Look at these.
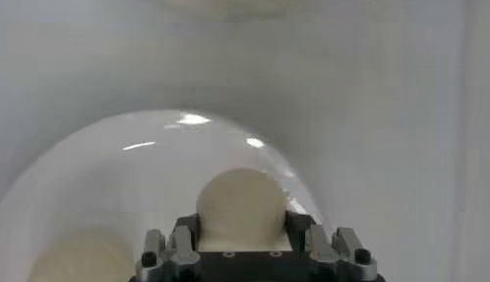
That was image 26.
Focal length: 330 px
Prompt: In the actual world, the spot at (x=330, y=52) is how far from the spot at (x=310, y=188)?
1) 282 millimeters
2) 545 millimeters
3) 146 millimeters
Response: 3

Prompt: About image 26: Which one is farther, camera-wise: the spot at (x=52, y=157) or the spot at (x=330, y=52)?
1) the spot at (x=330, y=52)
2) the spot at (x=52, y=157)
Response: 1

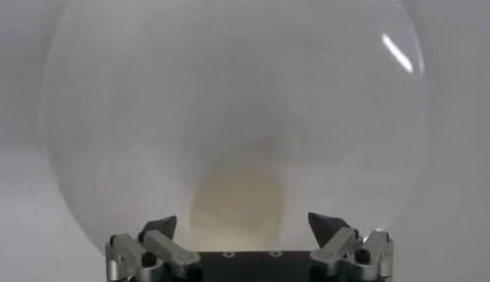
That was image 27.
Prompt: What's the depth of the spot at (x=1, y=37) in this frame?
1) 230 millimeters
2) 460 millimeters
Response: 1

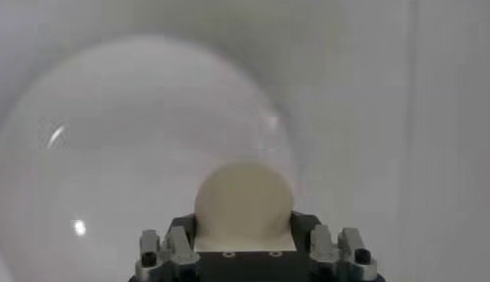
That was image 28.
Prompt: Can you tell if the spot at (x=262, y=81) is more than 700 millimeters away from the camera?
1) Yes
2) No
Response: 2

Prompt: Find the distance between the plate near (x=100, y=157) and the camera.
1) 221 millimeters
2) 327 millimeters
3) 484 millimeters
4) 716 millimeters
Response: 2

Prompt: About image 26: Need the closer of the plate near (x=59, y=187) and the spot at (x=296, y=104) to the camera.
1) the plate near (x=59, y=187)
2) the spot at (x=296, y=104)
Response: 1

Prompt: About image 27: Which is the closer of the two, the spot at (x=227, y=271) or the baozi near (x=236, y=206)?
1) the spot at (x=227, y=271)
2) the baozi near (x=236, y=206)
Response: 1

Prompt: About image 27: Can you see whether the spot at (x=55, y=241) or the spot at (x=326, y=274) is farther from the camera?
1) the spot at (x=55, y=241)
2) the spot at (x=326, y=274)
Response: 1

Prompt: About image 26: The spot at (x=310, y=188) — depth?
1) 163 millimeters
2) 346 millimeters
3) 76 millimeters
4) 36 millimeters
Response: 2

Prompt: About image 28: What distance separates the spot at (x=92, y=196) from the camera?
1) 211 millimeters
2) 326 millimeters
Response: 2

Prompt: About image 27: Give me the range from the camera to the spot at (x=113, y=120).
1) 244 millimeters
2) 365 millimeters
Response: 1

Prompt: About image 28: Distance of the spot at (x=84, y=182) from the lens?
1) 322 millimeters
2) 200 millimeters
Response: 1

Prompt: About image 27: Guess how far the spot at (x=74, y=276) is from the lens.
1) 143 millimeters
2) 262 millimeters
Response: 2

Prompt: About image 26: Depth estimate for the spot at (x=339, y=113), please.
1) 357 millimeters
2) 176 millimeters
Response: 1

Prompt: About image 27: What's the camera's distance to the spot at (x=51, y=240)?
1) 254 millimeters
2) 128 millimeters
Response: 1

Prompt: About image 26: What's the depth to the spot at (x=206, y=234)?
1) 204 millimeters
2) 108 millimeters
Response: 1

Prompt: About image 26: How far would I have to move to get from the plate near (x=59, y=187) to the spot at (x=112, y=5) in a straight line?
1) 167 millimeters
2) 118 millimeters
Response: 1

